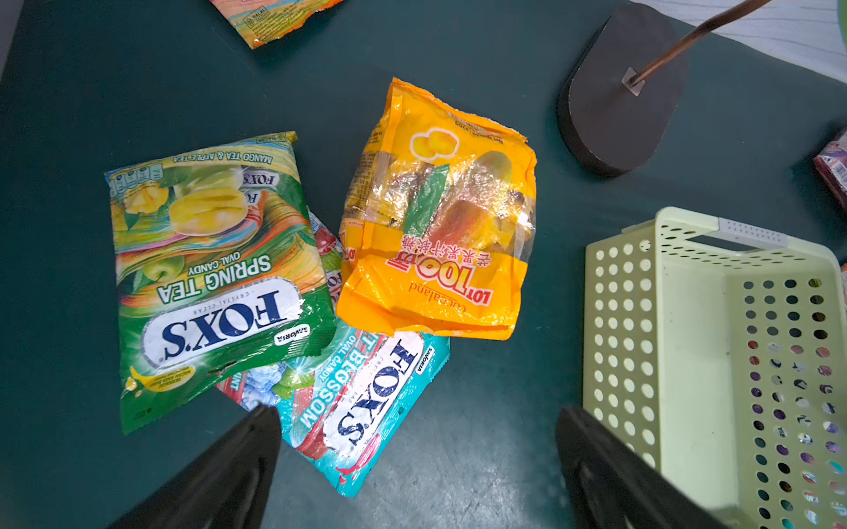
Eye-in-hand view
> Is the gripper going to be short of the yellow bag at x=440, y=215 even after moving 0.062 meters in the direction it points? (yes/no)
yes
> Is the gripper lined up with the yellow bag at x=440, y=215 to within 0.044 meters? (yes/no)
yes
